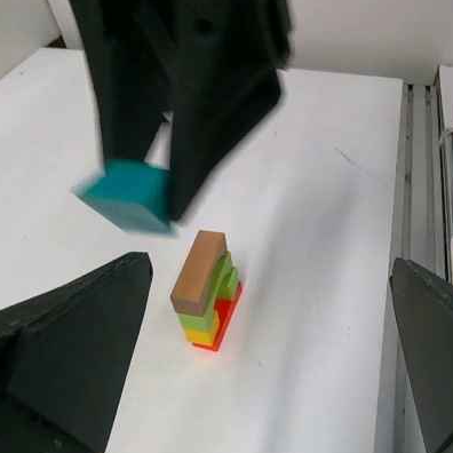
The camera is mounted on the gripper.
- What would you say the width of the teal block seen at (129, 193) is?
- 3 cm
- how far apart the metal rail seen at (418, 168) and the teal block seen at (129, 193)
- 51 cm
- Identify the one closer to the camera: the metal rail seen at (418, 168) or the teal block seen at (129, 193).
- the teal block
